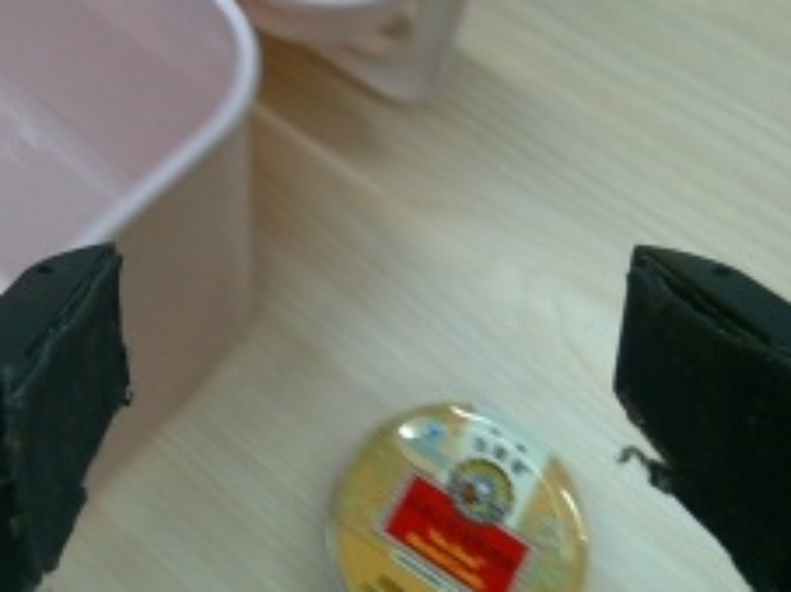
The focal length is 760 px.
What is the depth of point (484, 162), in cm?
28.8
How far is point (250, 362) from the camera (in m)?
0.25
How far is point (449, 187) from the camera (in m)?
0.28
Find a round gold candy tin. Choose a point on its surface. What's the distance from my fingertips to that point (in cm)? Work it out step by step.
Where the fingertips would meet: at (363, 288), depth ≈ 11.2 cm
Round gold candy tin: at (456, 523), depth ≈ 20.7 cm
Ahead = object depth − fingertip depth = 20.7 − 11.2 = 9.5 cm
Right of the fingertips ≈ 3.3 cm
Down from the fingertips ≈ 7.0 cm
Total distance = √(ahead² + right² + down²) = √(9.5² + 3.3² + 7.0²) = 12.3 cm
